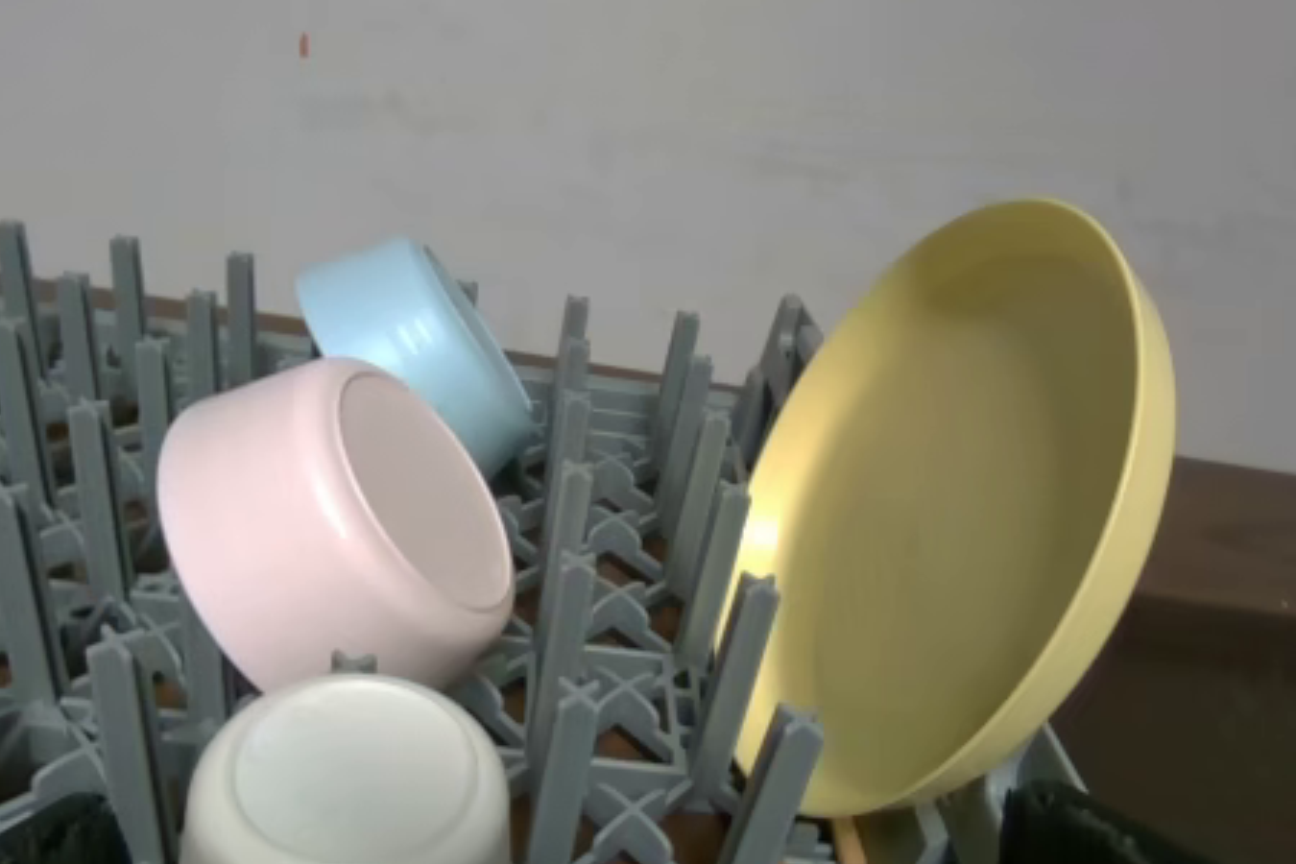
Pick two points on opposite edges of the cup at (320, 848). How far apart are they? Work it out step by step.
Physical size ~ 5.7 cm
Opposite edges: (182, 848), (508, 848)
Size in pixels = 508 - 182 = 326 px
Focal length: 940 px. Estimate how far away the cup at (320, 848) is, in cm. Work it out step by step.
Depth = focal length * physical size / size in pixels = 940 * 5.7 / 326 = 16.4 cm
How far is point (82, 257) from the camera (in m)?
0.603
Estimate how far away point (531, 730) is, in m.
0.299
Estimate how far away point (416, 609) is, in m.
0.249
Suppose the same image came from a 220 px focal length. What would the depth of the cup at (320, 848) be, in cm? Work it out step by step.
Depth = focal length * physical size / size in pixels = 220 * 5.7 / 326 = 3.8 cm
